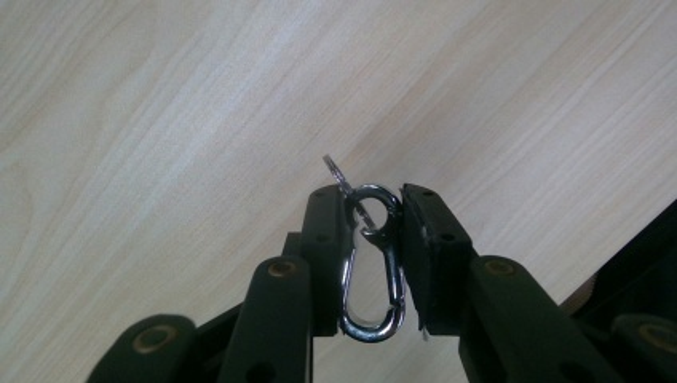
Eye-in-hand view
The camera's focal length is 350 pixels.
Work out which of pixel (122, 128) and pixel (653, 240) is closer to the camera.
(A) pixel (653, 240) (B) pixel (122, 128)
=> (B)
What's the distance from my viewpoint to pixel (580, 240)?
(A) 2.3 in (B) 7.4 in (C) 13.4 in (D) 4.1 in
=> (B)
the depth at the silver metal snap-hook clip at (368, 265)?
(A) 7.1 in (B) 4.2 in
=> (A)
